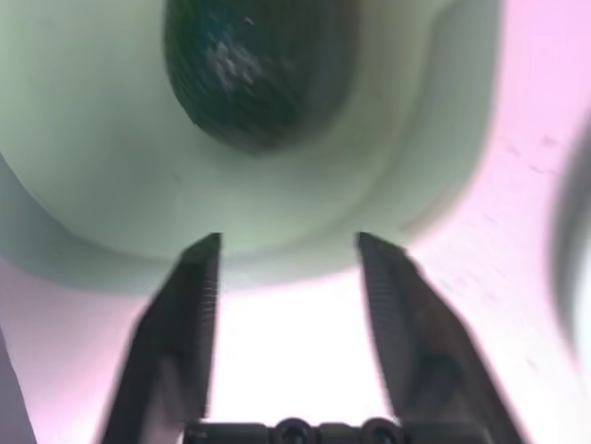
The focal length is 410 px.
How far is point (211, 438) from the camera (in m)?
0.061
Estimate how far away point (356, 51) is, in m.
0.138
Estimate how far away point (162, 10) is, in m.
0.136
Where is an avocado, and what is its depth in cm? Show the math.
Position in the image: (259, 63)
Opposite edges: (166, 64), (352, 64)
Span in pixels = 352 − 166 = 186 px
Physical span ≈ 6.4 cm
Distance = focal length × physical span ÷ span in pixels = 410 × 6.4 ÷ 186 = 14.1 cm
